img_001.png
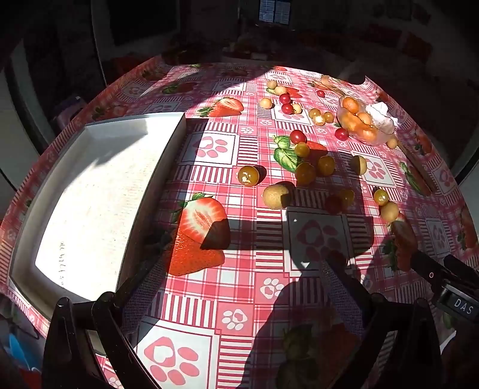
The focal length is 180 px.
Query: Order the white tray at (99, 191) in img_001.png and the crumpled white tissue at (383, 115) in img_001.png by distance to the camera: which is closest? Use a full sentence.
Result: Looking at the white tray at (99, 191) in img_001.png and the crumpled white tissue at (383, 115) in img_001.png, what sits nearer the lens is the white tray.
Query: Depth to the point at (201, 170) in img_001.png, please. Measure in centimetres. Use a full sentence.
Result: The point at (201, 170) in img_001.png is at a depth of 21.3 centimeters.
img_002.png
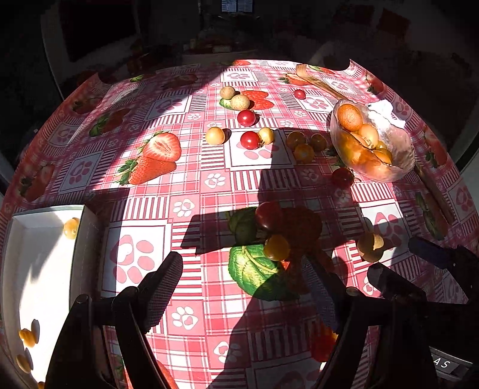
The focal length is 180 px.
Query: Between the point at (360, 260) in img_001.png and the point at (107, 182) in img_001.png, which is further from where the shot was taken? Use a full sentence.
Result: Of the point at (107, 182) in img_001.png and the point at (360, 260) in img_001.png, the one farther from the camera is the point at (107, 182) in img_001.png.
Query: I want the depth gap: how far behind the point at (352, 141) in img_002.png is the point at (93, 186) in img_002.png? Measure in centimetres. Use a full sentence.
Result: The depth offset of the point at (93, 186) in img_002.png relative to the point at (352, 141) in img_002.png is 2.3 centimeters.
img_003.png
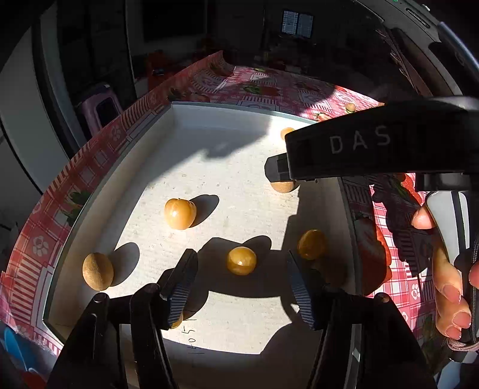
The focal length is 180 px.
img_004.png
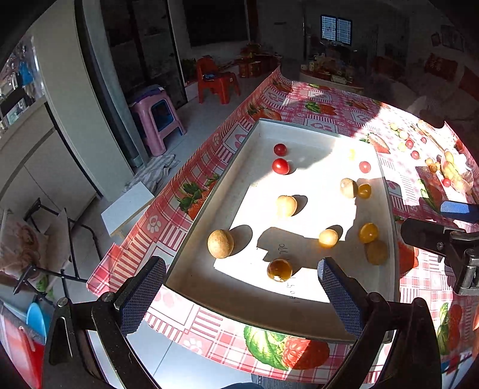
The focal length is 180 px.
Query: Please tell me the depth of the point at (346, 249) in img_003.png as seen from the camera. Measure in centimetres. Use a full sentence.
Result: The camera is separated from the point at (346, 249) in img_003.png by 12.1 centimeters.
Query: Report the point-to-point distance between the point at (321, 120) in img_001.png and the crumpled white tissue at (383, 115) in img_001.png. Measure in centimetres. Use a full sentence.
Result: The straight-line distance between the point at (321, 120) in img_001.png and the crumpled white tissue at (383, 115) in img_001.png is 16.4 centimeters.
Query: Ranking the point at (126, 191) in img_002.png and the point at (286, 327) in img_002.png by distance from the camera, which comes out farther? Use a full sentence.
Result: Measured from the camera, the farther of the point at (126, 191) in img_002.png and the point at (286, 327) in img_002.png is the point at (126, 191) in img_002.png.
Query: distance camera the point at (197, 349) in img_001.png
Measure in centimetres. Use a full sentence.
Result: The depth of the point at (197, 349) in img_001.png is 11.0 centimeters.
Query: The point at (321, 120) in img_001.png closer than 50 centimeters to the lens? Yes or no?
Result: yes
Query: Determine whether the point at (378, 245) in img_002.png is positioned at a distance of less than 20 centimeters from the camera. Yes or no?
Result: yes
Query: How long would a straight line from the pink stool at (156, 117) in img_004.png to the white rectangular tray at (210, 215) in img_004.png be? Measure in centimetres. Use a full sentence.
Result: The vector from the pink stool at (156, 117) in img_004.png to the white rectangular tray at (210, 215) in img_004.png has a length of 134.6 centimeters.
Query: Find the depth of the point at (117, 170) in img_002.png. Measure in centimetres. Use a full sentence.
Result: The depth of the point at (117, 170) in img_002.png is 18.8 centimeters.
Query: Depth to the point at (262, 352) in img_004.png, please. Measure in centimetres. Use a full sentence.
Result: The estimated depth of the point at (262, 352) in img_004.png from the camera is 12.4 centimeters.
